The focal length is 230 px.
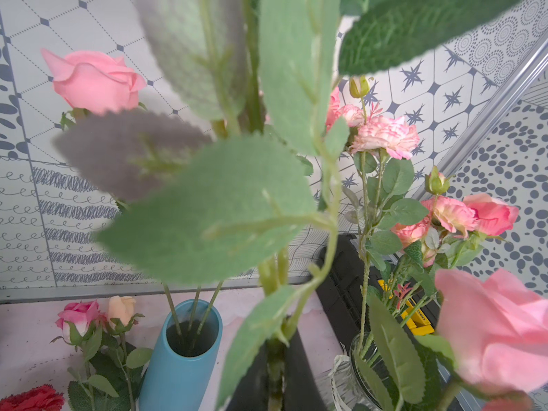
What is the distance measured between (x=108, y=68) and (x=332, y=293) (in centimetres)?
60.8

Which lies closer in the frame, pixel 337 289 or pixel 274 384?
pixel 274 384

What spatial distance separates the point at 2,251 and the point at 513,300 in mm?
632

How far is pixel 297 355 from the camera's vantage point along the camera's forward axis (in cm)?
7.4

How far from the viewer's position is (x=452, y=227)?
0.995 ft

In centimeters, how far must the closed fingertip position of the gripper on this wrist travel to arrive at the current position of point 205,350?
26.4

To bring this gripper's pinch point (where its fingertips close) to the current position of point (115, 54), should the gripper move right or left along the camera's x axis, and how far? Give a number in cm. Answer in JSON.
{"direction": "left", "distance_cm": 19.2}

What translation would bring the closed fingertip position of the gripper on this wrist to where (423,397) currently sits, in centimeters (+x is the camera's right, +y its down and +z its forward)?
(8.6, 5.6, 3.9)

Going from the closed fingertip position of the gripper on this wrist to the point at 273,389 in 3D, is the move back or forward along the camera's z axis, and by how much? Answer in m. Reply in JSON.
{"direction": "back", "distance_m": 0.022}

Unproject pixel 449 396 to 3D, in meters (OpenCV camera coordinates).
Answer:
(0.099, 0.101, 0.131)

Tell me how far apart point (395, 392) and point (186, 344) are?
25.3 centimetres

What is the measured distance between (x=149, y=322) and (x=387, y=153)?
513 mm

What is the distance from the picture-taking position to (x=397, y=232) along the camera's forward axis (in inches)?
13.30

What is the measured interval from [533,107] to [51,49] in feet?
2.648

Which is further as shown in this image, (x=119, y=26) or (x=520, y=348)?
(x=119, y=26)

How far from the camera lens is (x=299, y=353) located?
75 millimetres

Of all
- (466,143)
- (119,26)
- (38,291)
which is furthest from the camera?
(466,143)

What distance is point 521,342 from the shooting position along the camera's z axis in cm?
10.3

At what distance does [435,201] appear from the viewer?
320 millimetres

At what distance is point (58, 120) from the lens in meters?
0.300

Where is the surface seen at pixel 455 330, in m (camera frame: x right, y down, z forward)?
(0.095, 0.062, 0.122)

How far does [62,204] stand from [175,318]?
267 millimetres

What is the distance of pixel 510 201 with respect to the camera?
479mm

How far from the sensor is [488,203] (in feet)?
1.077

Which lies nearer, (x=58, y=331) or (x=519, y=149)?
(x=58, y=331)

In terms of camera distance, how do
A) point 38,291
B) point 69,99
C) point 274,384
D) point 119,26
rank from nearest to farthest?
point 274,384 < point 69,99 < point 119,26 < point 38,291

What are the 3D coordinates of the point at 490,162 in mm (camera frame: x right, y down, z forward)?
(493, -93, 517)
